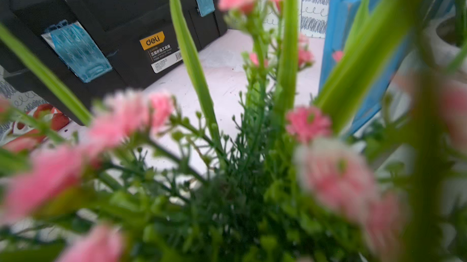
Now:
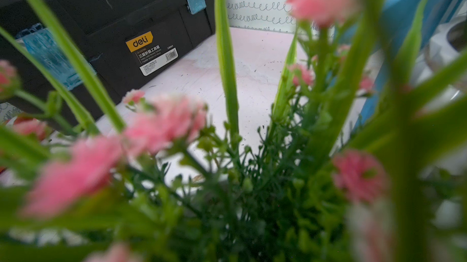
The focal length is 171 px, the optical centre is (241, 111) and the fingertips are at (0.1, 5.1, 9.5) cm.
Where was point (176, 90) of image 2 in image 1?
[184, 87]
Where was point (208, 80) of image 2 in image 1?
[215, 78]
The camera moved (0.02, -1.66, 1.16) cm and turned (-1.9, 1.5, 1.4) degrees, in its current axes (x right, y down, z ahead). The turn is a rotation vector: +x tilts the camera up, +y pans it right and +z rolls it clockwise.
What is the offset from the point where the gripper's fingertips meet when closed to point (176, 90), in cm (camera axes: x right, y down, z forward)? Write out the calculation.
In image 1: (184, 87)
Lens distortion: small
Without the rotation = (184, 87) rotated by (1.9, -1.5, -1.4) degrees = (178, 82)
Shift in y = 82 − 90 = -8 px, too small to triangulate
Estimated depth ≈ 31.5 cm
Right of the camera ≈ -12.0 cm
Down from the camera ≈ -3.6 cm
From the fingertips = (right, down, depth) − fingertips = (-12.0, -3.6, 31.5) − (0.1, 5.1, 9.5) = (-12.1, -8.7, 22.0) cm
Is that point where the fingertips would close? no
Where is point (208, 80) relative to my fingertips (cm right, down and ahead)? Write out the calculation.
In image 1: (215, 78)
Lens distortion: small
Without the rotation = (215, 78) rotated by (1.9, -1.5, -1.4) degrees = (209, 73)
Shift in y = 73 − 80 = -7 px, too small to triangulate
Estimated depth ≈ 31.6 cm
Right of the camera ≈ -6.0 cm
Down from the camera ≈ -5.3 cm
From the fingertips = (right, down, depth) − fingertips = (-6.0, -5.3, 31.6) − (0.1, 5.1, 9.5) = (-6.1, -10.4, 22.1) cm
Is that point where the fingertips would close? no
